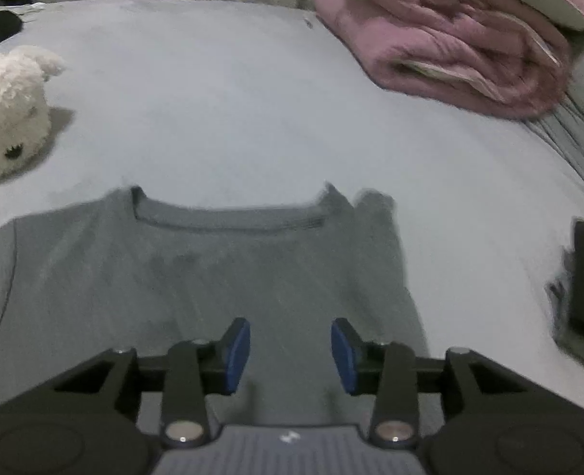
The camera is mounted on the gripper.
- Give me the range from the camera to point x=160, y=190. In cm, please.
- Around 29.9 centimeters.
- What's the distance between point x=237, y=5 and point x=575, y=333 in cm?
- Around 115.8 centimeters.
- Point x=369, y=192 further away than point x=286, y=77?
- No.
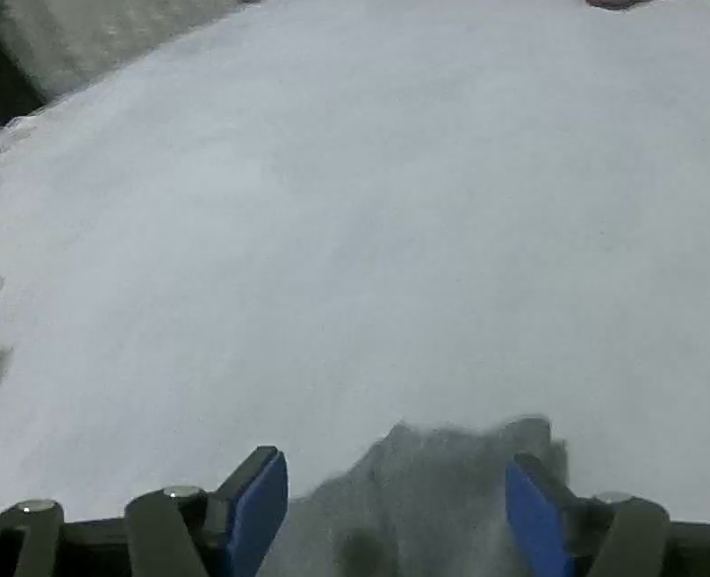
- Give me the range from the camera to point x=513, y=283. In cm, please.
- Around 26.4 centimeters.
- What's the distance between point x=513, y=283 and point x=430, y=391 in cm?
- Around 6.0 centimeters.
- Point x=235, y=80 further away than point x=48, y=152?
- No.
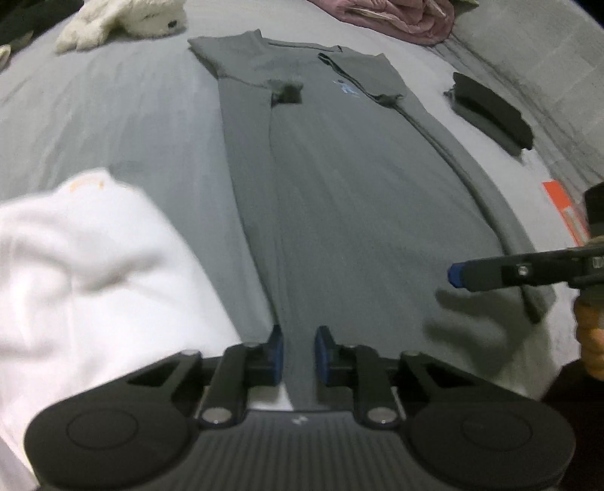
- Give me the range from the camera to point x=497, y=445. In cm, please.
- Around 4.1 centimeters.
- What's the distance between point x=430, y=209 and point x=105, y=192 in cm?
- Around 27.8 centimeters.
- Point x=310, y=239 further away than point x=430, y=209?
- No.
